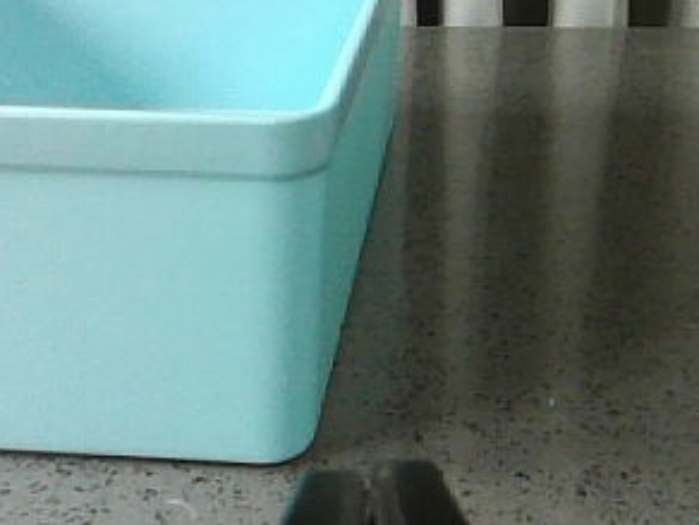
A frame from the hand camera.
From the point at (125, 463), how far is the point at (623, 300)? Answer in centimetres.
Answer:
18
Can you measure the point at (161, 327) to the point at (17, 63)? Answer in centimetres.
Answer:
36
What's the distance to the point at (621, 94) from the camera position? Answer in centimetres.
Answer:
61
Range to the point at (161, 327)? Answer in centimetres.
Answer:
29
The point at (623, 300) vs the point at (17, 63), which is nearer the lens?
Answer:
point at (623, 300)
